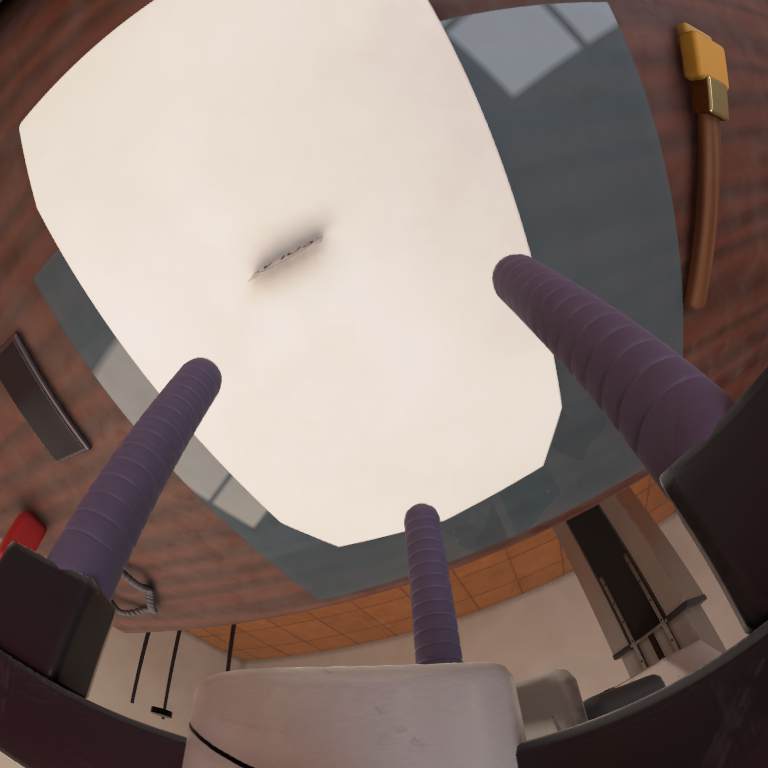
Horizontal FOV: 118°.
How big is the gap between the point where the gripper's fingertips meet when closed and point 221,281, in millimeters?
149

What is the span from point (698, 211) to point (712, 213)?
15mm

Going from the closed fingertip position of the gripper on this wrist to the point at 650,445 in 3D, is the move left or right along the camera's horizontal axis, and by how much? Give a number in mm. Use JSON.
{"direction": "right", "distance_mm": 39}

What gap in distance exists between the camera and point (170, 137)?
0.165m

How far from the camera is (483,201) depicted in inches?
8.38

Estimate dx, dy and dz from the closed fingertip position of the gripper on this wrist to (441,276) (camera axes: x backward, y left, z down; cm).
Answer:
(-9.7, -4.1, -7.7)

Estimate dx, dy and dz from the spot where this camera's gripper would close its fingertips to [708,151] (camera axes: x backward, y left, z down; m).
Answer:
(-0.059, -0.300, -0.219)

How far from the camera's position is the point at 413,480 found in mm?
338

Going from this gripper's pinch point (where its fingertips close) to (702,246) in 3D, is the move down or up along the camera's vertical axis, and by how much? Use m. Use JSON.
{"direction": "up", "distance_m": 0.138}

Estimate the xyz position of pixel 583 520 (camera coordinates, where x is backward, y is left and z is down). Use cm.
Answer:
(-90.5, -56.7, 38.8)

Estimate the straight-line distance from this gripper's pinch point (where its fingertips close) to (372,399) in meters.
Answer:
0.143

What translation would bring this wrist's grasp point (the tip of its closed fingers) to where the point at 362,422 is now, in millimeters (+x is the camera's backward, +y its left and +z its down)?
(-153, 14, 25)

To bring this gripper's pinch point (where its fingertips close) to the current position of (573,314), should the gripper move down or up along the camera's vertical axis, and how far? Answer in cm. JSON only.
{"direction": "up", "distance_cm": 1.9}

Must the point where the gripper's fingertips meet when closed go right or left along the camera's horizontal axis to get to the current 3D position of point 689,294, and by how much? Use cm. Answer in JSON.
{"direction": "right", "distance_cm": 31.0}

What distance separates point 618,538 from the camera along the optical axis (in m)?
0.766

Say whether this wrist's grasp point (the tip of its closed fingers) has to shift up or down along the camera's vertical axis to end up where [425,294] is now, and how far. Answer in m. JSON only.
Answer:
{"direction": "up", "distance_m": 0.066}

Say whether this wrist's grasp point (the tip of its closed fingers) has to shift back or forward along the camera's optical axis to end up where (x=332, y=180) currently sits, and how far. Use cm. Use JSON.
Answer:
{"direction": "forward", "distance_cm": 5.6}

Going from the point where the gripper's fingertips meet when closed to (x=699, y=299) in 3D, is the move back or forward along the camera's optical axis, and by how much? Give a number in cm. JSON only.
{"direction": "forward", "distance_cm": 13.3}

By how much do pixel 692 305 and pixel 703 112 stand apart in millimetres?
195
